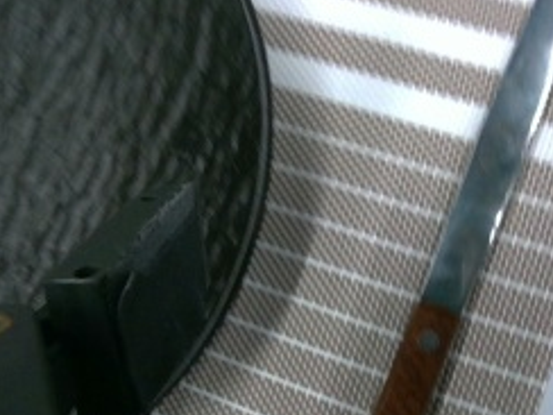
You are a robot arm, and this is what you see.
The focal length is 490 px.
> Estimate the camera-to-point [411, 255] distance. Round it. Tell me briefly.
I'd estimate 15 cm.
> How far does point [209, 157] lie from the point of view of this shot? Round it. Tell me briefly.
I'd estimate 15 cm.
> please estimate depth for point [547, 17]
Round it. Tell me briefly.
14 cm or so.
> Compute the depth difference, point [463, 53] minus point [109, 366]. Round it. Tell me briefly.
Roughly 7 cm.
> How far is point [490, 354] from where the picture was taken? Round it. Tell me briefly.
Roughly 14 cm.
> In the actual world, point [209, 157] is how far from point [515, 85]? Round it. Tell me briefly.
approx 9 cm
